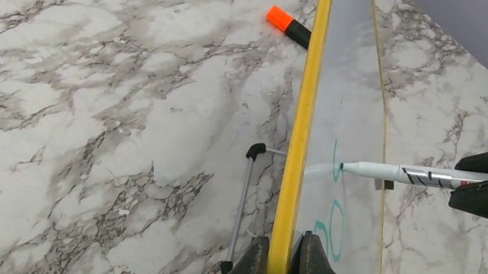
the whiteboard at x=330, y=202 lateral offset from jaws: Right 1.9 cm.
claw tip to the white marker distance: 9.5 cm.
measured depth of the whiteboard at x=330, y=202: 19.0 cm.
